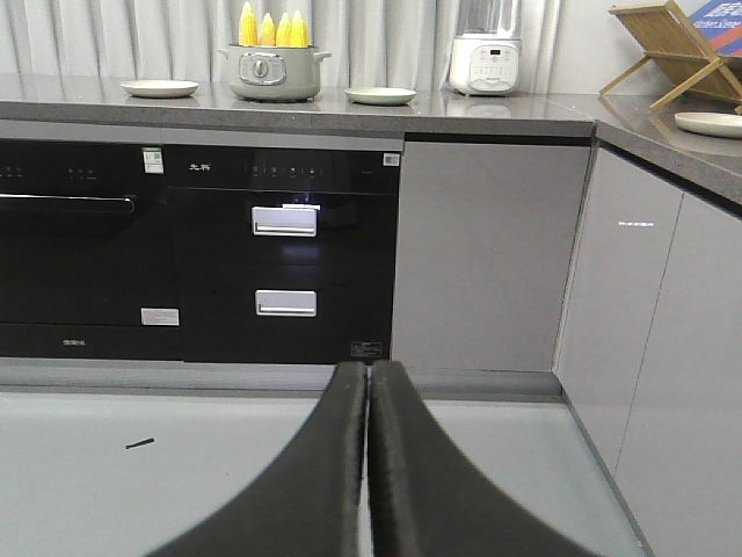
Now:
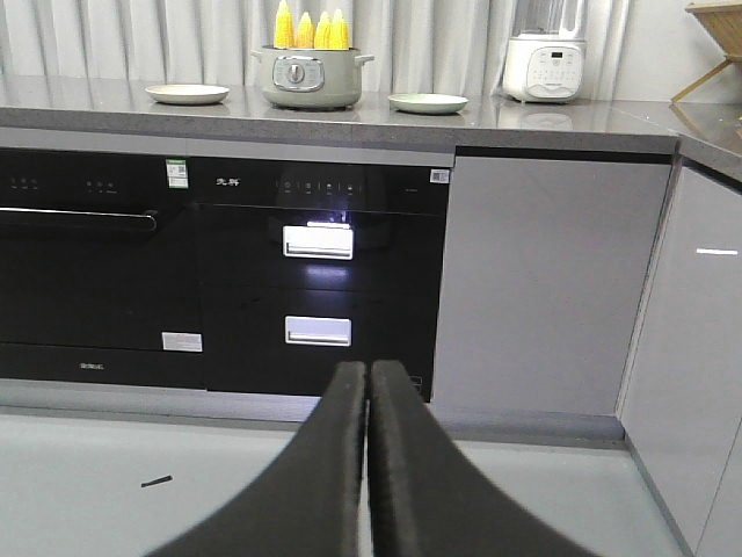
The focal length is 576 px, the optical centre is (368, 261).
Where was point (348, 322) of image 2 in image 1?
[313, 294]
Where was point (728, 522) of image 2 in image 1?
[636, 443]
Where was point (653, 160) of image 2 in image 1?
[573, 143]
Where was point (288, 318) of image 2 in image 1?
[258, 292]
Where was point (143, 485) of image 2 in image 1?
[127, 447]
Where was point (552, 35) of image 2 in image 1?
[491, 34]
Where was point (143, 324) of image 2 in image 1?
[123, 301]
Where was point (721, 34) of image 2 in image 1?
[640, 33]
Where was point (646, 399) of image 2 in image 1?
[575, 352]
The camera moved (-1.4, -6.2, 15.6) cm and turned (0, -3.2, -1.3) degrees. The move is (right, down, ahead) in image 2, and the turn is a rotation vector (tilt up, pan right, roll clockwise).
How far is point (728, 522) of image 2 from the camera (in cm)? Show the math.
In image 1: (636, 443)
Lens distortion: small
Without the rotation = (636, 443) rotated by (0, 3.2, 1.3) degrees = (672, 455)
Disparity in y = 455 - 522 = -67 px
Pixels from centre = 455 - 261 = 194 px
Depth = (focal length * move down - pixels from centre * move ahead) / disparity = (576 * (-6.2) - 194 * 15.6) / (-67) = (-3571.2 - 3026.4) / (-67) = -6597.6 / (-67) = 98.5 cm
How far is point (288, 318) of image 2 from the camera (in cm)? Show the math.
In image 1: (258, 292)
Lens distortion: small
Without the rotation = (258, 292) rotated by (0, 3.2, 1.3) degrees = (290, 290)
Disparity in y = 290 - 318 = -28 px
Pixels from centre = 290 - 261 = 29 px
Depth = (focal length * move down - pixels from centre * move ahead) / disparity = (576 * (-6.2) - 29 * 15.6) / (-28) = (-3571.2 - 452.4) / (-28) = -4023.6 / (-28) = 143.7 cm
